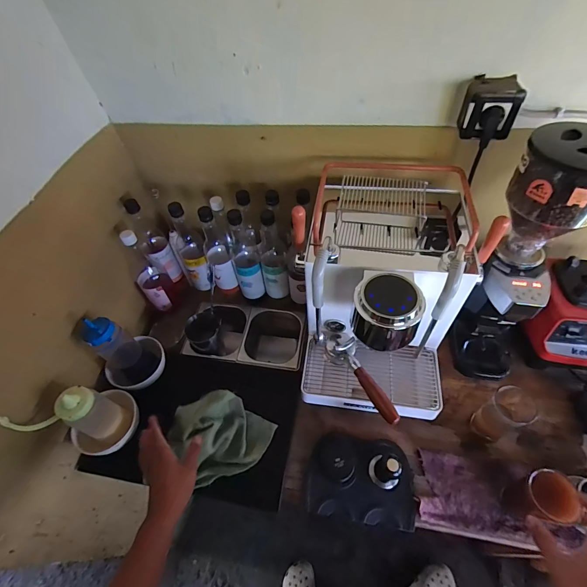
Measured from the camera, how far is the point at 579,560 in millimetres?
359

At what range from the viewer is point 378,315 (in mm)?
508

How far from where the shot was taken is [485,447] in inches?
25.69

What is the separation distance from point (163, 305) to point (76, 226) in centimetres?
26.8

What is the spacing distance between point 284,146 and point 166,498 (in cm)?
66.3

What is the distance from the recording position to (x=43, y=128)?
49.3 cm

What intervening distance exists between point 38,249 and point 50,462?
1.293 ft

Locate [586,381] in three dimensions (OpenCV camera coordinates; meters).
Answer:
(0.648, 0.196, 0.714)

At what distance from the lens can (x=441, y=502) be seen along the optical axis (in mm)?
600

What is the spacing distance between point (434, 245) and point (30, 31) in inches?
32.80

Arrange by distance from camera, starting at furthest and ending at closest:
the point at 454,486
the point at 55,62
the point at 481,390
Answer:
the point at 481,390 > the point at 454,486 > the point at 55,62

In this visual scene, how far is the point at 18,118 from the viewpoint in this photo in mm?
424

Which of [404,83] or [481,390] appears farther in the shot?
[481,390]

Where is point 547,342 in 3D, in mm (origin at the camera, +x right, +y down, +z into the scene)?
(536, 104, 682)

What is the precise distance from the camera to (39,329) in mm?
577

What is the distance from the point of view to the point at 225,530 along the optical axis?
1.17 metres

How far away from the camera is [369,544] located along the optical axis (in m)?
1.14

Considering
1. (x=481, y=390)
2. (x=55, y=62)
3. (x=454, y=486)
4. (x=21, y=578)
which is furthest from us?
(x=21, y=578)

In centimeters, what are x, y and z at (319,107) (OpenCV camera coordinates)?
(5.0, -35.5, 61.6)

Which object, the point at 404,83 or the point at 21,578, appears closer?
the point at 404,83

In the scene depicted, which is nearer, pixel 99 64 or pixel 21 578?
pixel 99 64

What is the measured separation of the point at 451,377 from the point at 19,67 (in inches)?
37.76

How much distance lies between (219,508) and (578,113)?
1.49 meters
